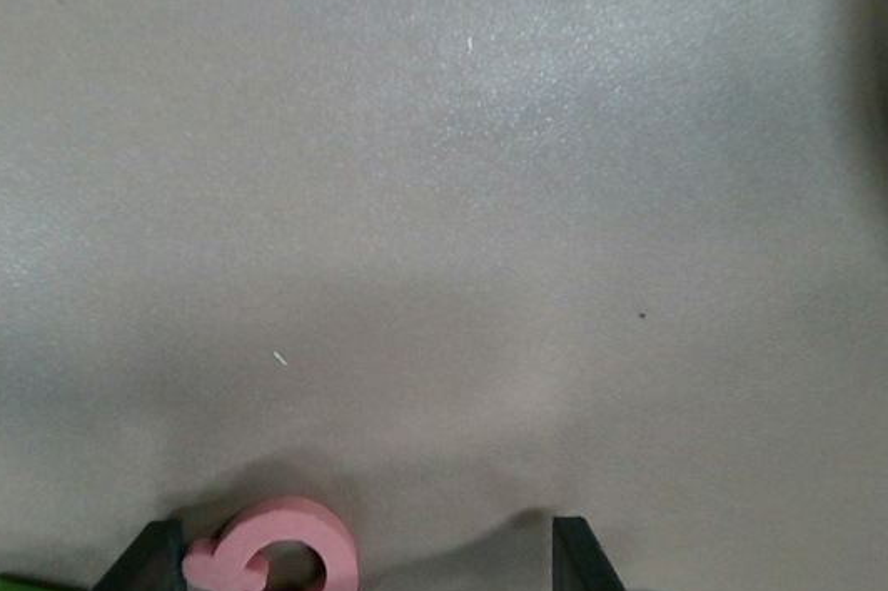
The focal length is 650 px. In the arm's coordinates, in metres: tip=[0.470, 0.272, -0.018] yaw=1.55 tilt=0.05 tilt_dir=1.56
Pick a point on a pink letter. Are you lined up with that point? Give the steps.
Pink letter: at (282, 570)
Spot straight below the gripper: (368, 531)
Gap right in the image ~ -0.020 m
Gap up in the image ~ -0.002 m
Image right, in the arm's axes = (cos(yaw), sin(yaw)) = (cos(1.55), sin(1.55)) = (0.021, 1.000)
Image up, in the arm's axes = (-sin(yaw), cos(yaw)) = (-1.000, 0.021)
Move = gap right * image right + gap up * image up = -0.020 * (0.021, 1.000) + (-0.002) * (-1.000, 0.021) = (0.002, -0.020) m
Target = tip + move = (0.470, 0.272) + (0.002, -0.020) = (0.472, 0.252) m
Distance to move = sqrt(0.002**2 + (-0.020)**2) = 0.02010 m
Lined up (within 0.02 m)? 0.02010 >= 0.02, so no
